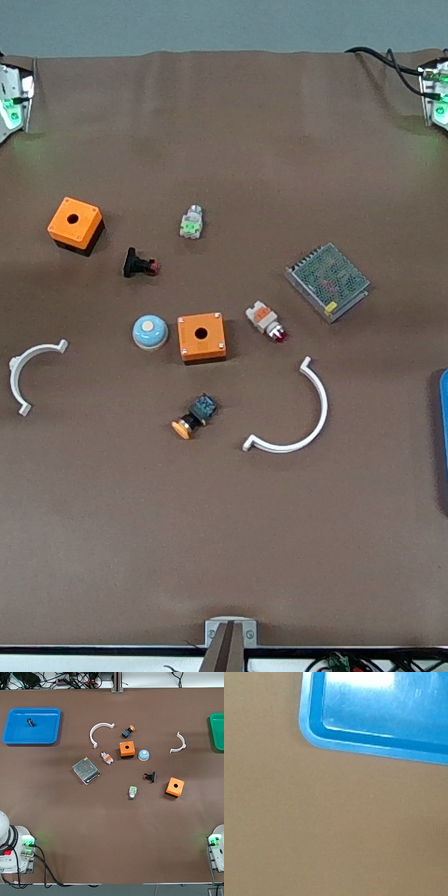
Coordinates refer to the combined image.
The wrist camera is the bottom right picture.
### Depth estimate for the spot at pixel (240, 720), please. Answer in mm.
I'd say 627 mm.

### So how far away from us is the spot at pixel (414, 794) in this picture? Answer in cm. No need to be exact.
The depth is 60 cm.

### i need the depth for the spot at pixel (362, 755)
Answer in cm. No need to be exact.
About 60 cm from the camera.

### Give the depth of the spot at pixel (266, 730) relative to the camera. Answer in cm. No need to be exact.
Its depth is about 62 cm.

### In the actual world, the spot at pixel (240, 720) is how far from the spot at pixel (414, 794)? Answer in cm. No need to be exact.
My estimate is 26 cm.

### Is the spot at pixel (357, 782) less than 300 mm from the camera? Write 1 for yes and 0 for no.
0

